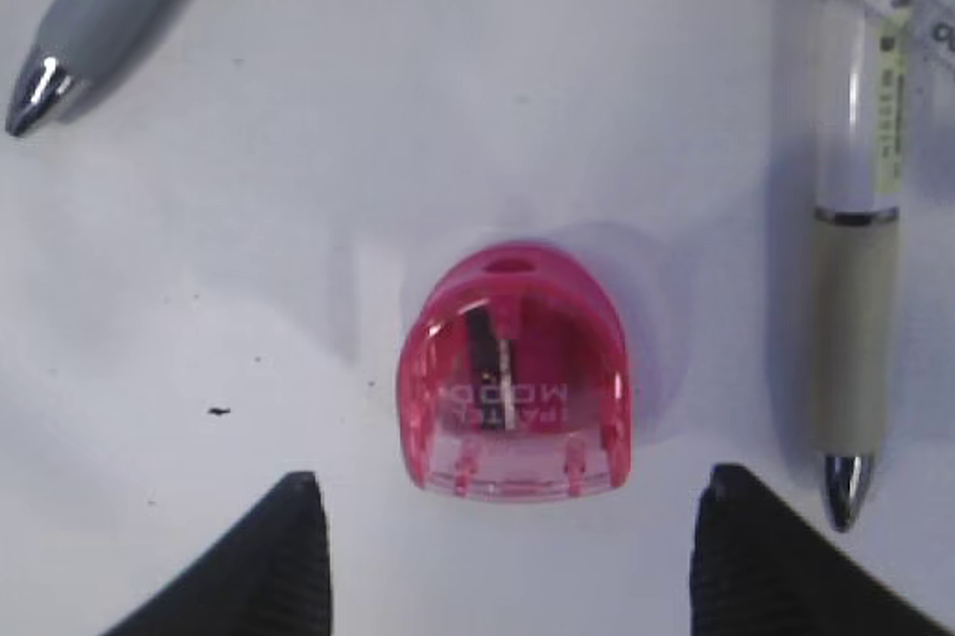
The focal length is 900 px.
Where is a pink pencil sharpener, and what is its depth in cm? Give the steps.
Location: (513, 380)
Endpoints: (513, 244), (513, 500)
Size in the image = 500 - 244 = 256 px
Physical size ≈ 4.1 cm
Distance = focal length × physical size / size in the image = 900 × 4.1 / 256 = 14.4 cm
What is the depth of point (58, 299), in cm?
16.1
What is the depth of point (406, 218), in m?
0.148
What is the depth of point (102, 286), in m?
0.159
